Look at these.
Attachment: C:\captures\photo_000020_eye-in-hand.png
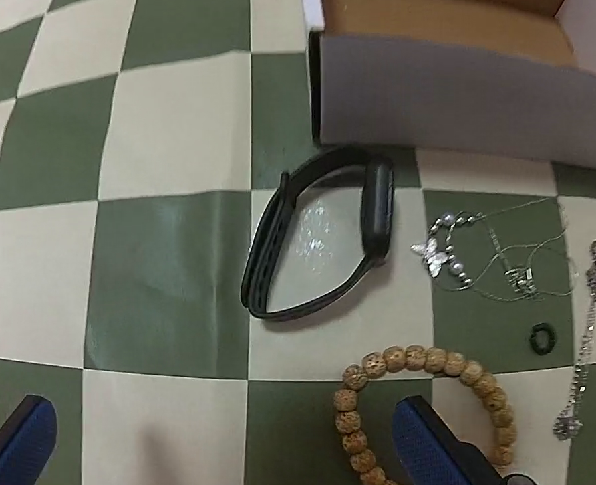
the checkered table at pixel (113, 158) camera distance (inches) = 7.3
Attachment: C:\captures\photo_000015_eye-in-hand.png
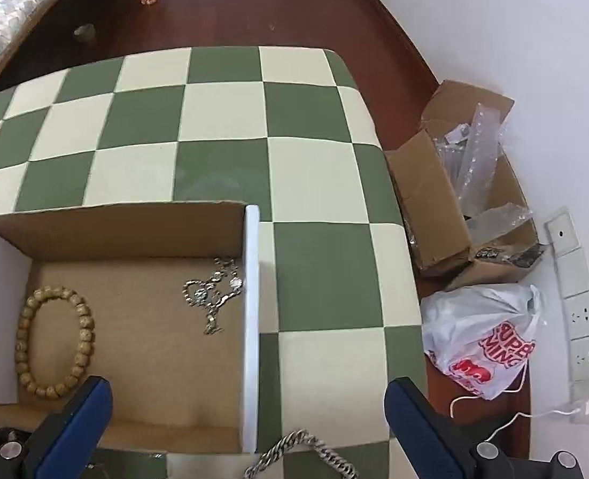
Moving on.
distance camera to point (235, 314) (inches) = 8.2
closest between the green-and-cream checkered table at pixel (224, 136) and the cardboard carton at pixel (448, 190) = green-and-cream checkered table
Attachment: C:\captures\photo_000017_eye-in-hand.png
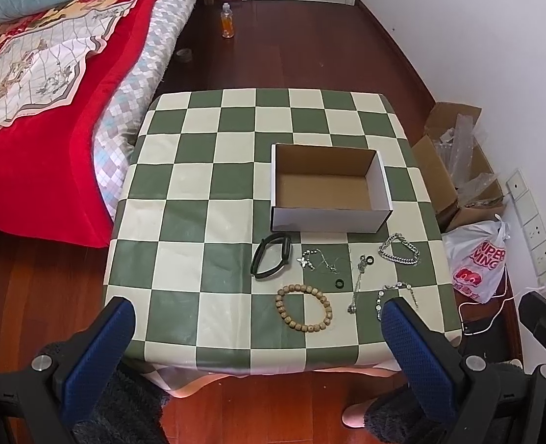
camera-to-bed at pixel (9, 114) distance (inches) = 21.9
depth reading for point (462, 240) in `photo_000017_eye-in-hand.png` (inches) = 32.4
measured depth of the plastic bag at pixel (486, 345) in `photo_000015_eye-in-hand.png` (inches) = 20.9
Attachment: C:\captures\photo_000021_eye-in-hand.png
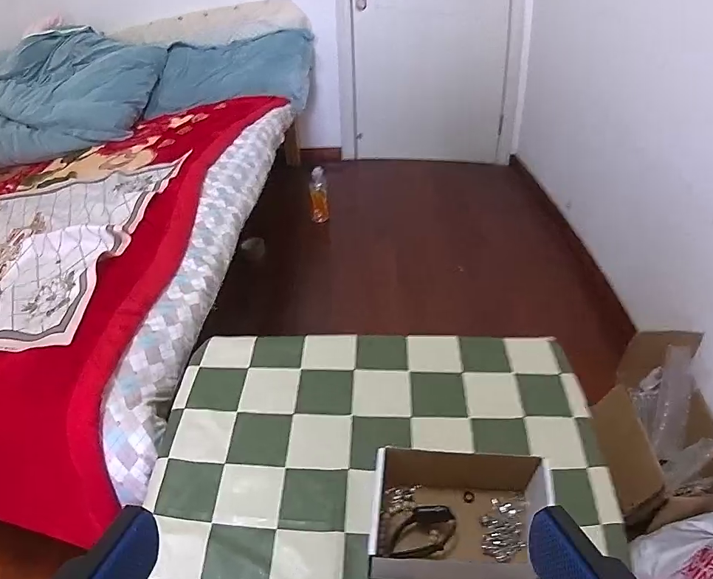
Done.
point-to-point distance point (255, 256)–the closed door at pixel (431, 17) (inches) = 59.5
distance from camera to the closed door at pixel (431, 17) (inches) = 77.9
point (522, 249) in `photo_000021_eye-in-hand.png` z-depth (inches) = 68.5
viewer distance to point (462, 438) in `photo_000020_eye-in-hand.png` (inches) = 5.8
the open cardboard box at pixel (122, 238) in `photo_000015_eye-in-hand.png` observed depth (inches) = 7.3
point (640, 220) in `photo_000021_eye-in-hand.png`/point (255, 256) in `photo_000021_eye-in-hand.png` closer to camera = point (640, 220) in `photo_000021_eye-in-hand.png`
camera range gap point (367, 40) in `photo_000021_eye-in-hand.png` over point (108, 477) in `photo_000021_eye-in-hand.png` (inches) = 61.1
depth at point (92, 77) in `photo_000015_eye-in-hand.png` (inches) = 11.3
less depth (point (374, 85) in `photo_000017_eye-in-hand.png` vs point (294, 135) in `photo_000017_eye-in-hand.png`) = point (294, 135) in `photo_000017_eye-in-hand.png`
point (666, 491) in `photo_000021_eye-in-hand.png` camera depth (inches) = 27.1
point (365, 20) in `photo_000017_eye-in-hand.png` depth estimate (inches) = 73.1
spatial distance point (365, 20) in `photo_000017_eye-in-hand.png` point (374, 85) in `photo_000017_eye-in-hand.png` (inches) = 37.5
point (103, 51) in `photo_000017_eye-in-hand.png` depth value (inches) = 26.8
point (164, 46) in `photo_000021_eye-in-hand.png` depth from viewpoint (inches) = 73.0
